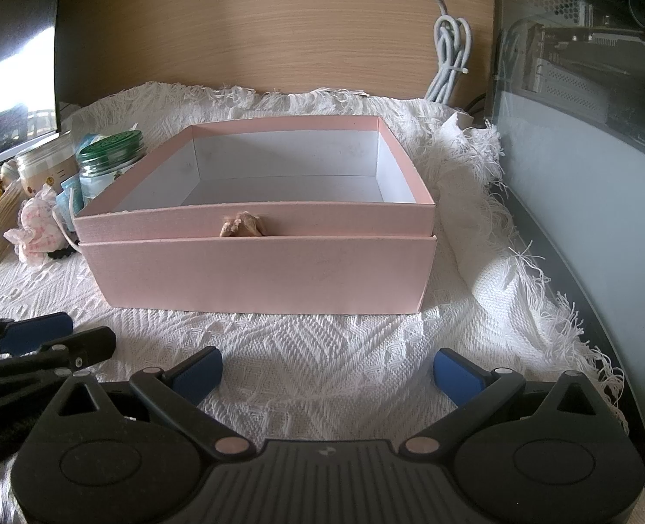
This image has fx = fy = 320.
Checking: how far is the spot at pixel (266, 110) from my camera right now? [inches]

14.4 in

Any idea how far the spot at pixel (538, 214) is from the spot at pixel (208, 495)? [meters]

0.237 m

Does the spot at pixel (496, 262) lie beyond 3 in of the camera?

yes

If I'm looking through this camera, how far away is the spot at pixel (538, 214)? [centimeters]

18.9 cm

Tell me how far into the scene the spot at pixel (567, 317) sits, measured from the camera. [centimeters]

12.4 cm

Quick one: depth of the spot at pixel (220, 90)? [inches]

14.8 in

